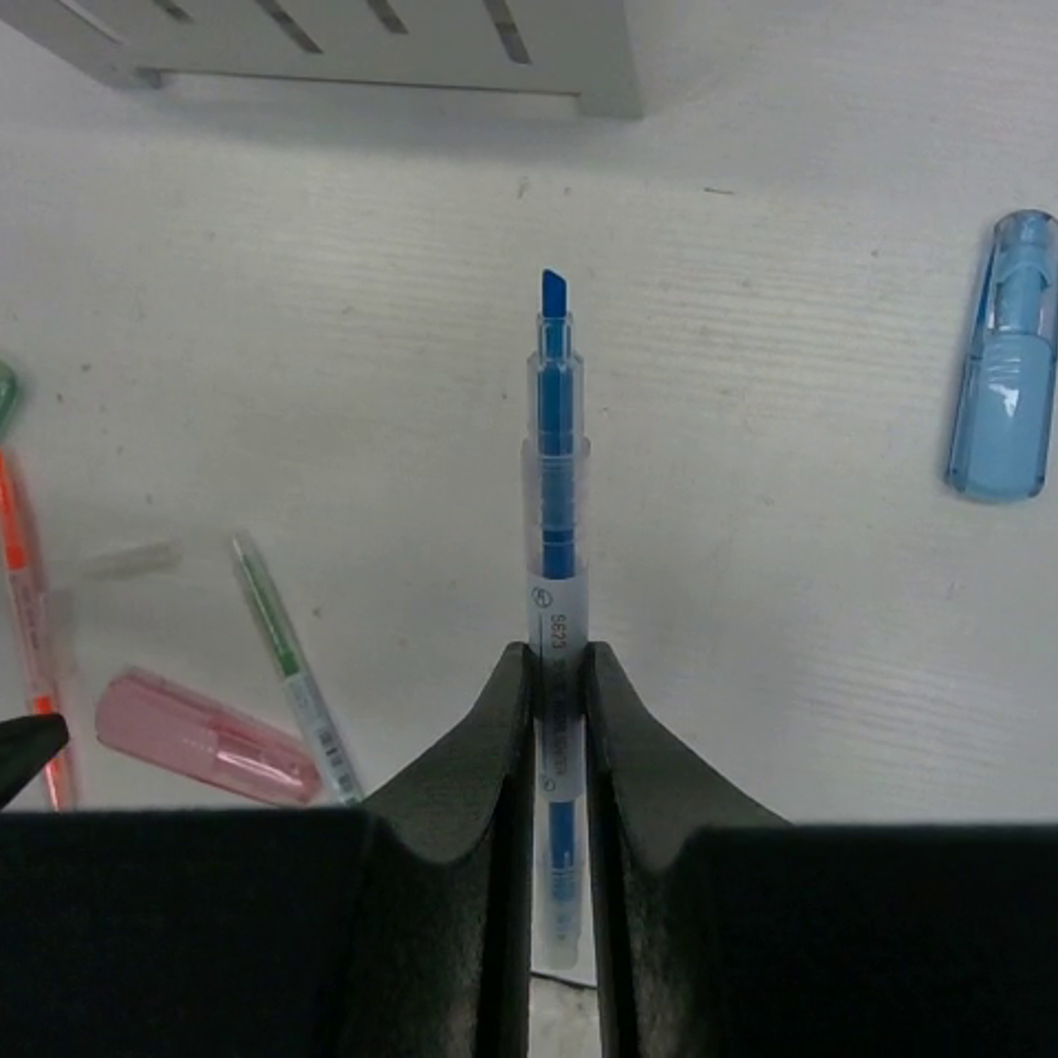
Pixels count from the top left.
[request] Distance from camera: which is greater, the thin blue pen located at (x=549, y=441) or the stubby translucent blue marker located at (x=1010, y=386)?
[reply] The stubby translucent blue marker, by depth.
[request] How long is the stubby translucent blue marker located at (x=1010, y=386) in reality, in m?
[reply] Roughly 0.086 meters at its longest.
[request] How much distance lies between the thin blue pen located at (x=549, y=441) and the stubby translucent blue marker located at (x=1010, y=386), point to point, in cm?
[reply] 19.1 centimeters
